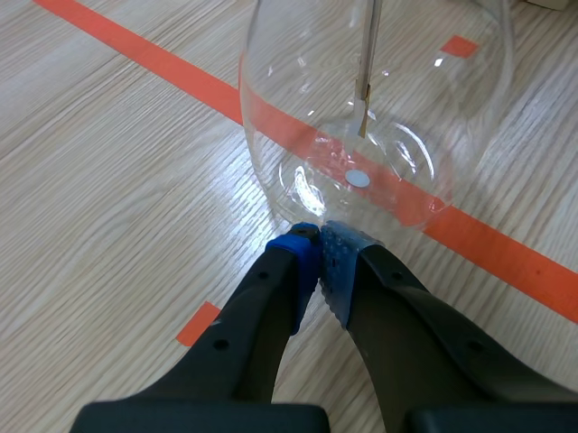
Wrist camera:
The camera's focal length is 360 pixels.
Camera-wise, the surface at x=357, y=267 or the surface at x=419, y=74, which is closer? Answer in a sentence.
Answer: Comparing the surface at x=357, y=267 with the surface at x=419, y=74, the nearer to the camera is the surface at x=357, y=267.
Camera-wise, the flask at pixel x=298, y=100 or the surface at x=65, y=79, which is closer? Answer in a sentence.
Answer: Comparing the flask at pixel x=298, y=100 with the surface at x=65, y=79, the nearer to the camera is the flask at pixel x=298, y=100.
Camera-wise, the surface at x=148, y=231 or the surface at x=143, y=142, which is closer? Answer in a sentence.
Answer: Comparing the surface at x=148, y=231 with the surface at x=143, y=142, the nearer to the camera is the surface at x=148, y=231.
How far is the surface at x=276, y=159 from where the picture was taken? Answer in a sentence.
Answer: The depth at the surface at x=276, y=159 is 18.3 centimeters.
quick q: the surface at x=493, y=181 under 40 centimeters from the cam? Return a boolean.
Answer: True
